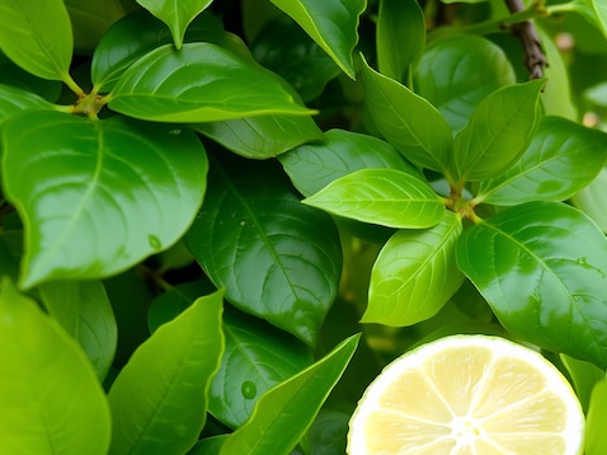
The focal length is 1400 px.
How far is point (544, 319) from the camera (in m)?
0.386
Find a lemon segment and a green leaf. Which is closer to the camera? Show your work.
Lemon segment: pixel (474, 432), depth ≈ 38.2 cm
Green leaf: pixel (98, 191), depth ≈ 33.5 cm
Compare the depths: 33.5 < 38.2
Answer: green leaf
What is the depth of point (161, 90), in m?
0.369
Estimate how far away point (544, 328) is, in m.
0.385
